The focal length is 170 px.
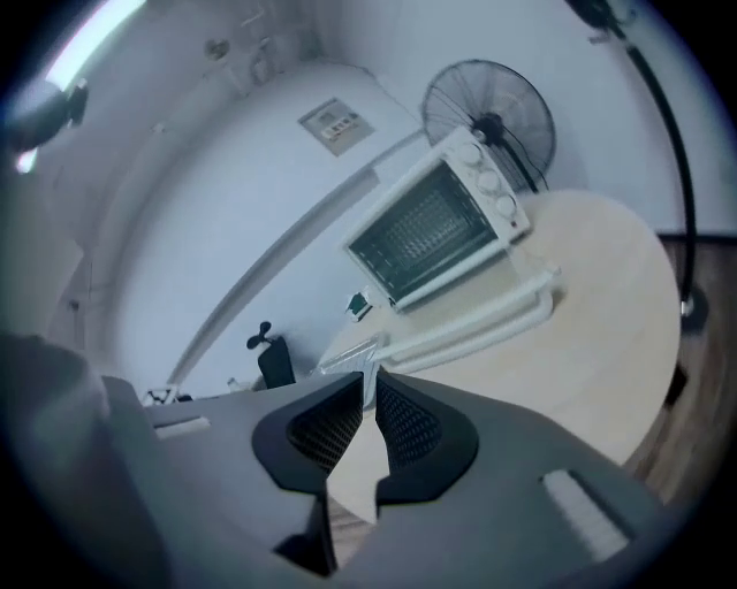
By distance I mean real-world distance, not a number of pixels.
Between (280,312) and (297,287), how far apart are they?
277 millimetres

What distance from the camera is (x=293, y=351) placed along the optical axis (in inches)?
57.71

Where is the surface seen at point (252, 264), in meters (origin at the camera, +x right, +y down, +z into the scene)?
(-0.909, -0.201, 1.192)

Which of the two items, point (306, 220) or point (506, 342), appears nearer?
point (506, 342)

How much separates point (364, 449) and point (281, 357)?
46.67 inches

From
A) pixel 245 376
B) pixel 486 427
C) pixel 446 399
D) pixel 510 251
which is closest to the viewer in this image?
pixel 486 427

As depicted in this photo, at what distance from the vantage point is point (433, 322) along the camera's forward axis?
0.357m

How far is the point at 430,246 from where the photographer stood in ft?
1.993

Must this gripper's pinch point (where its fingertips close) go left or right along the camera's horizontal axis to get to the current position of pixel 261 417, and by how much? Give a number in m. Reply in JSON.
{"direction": "left", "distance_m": 0.036}

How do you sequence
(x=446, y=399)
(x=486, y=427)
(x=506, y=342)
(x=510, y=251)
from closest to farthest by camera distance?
(x=486, y=427) < (x=446, y=399) < (x=506, y=342) < (x=510, y=251)

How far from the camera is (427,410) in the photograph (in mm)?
62

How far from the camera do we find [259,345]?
4.616 ft

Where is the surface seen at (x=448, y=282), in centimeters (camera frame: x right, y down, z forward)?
(20.4, -2.0, 43.6)

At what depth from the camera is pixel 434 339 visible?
24.2 centimetres

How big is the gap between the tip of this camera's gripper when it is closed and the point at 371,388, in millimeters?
253

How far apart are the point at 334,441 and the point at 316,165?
60.66 inches

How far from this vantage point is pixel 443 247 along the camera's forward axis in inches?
22.82

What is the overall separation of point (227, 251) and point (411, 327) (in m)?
1.499

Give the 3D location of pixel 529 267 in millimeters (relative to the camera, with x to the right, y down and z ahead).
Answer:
(284, -41, 249)

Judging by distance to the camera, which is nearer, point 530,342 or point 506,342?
point 530,342

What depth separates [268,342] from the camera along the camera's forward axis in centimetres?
131.7

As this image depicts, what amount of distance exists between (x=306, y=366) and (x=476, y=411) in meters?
1.715

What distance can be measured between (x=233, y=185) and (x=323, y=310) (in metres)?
1.292

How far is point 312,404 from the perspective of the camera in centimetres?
6.6

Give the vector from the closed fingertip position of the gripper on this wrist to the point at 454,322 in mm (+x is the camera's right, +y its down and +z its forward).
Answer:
(123, -8, 121)

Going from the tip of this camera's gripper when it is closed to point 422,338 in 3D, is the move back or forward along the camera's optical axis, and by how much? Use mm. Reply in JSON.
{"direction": "forward", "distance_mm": 147}

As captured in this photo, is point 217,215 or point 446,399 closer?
point 446,399
